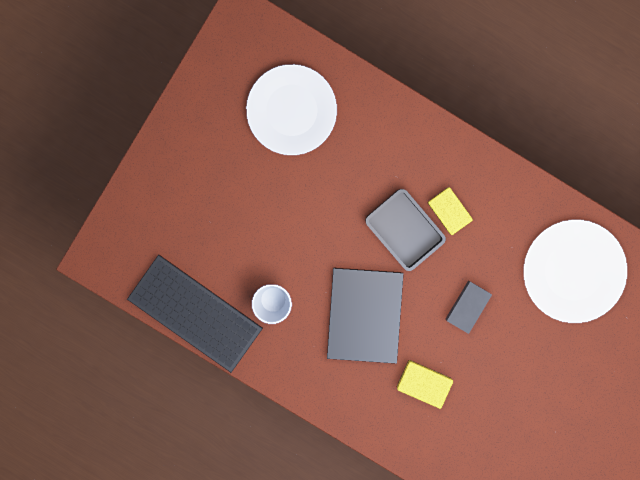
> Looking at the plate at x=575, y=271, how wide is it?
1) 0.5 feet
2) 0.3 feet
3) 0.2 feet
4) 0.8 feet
4)
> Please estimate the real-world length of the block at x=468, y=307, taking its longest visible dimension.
0.3 feet
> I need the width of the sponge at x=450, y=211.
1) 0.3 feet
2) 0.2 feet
2)
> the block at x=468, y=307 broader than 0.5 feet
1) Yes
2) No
2)
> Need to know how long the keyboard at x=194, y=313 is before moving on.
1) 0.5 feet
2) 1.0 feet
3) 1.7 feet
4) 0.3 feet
2)
